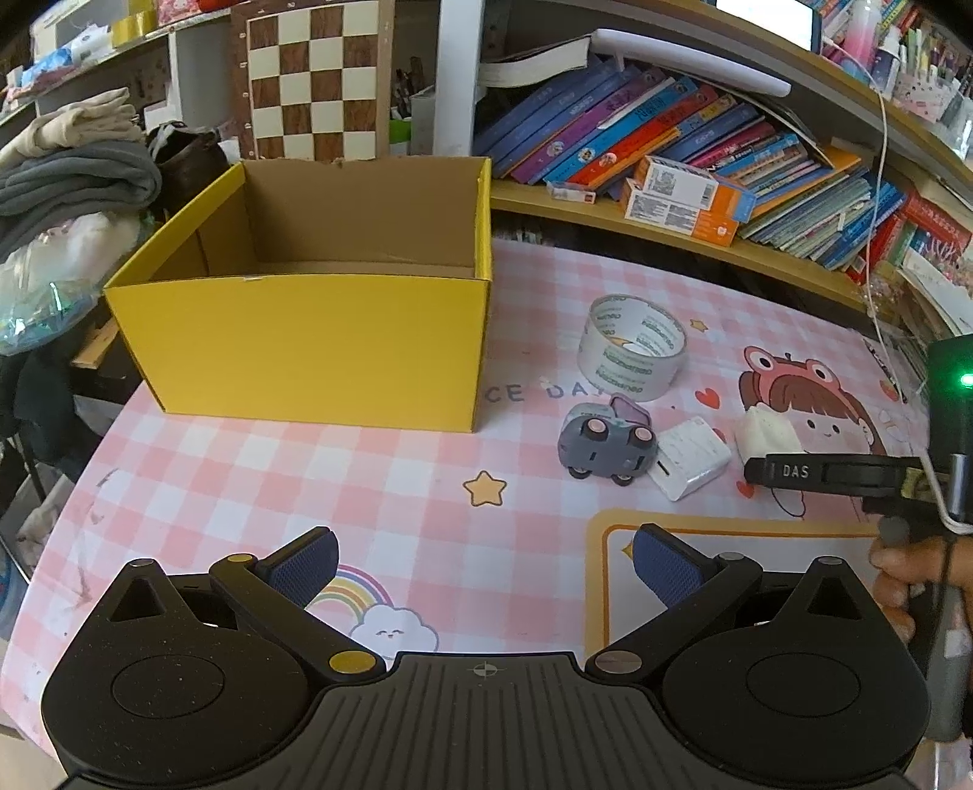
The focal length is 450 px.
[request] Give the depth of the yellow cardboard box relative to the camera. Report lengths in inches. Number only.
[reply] 8.4
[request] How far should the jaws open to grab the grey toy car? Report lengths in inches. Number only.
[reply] 2.4
